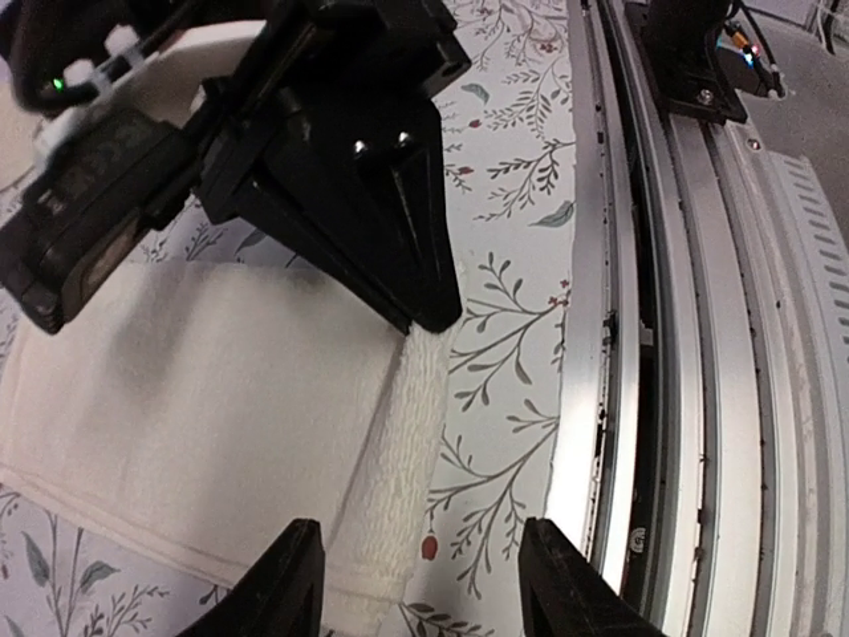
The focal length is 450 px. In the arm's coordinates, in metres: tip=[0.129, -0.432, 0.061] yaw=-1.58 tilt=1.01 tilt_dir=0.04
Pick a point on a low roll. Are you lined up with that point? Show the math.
Low roll: at (398, 453)
Where the gripper would land if lowered vertically: (435, 550)
Gap right in the image ≈ -0.011 m
Gap up in the image ≈ 0.033 m
Image right, in the arm's axes = (cos(yaw), sin(yaw)) = (cos(-1.58), sin(-1.58)) = (-0.009, -1.000)
Image up, in the arm's axes = (-sin(yaw), cos(yaw)) = (1.000, -0.009)
Move = gap right · image right + gap up · image up = -0.011 · (-0.009, -1.000) + 0.033 · (1.000, -0.009) = (0.033, 0.011) m
Goal = tip + move = (0.129, -0.432) + (0.033, 0.011) = (0.162, -0.421) m
Length of the move = √(0.033² + 0.011²) = 0.035 m
Lined up (within 0.02 m)? 0.035 ≥ 0.02, so no
